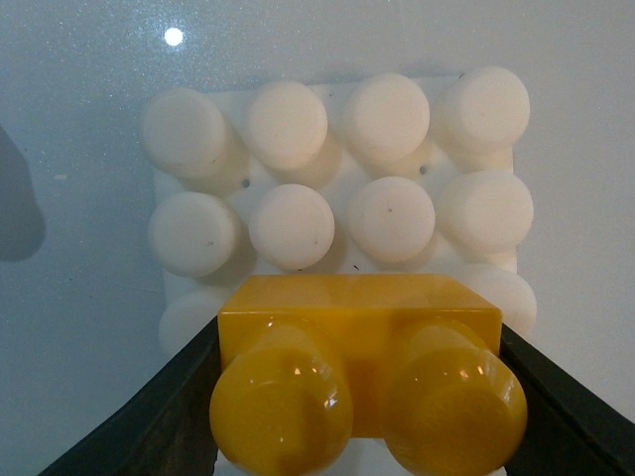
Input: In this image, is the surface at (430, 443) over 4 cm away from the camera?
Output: Yes
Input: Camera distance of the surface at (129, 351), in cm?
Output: 14.7 cm
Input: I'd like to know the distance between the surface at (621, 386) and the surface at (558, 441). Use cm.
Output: 12.1 cm
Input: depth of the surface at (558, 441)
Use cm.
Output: 6.5 cm
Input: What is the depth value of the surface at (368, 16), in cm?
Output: 14.2 cm
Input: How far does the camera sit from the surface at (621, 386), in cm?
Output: 15.3 cm
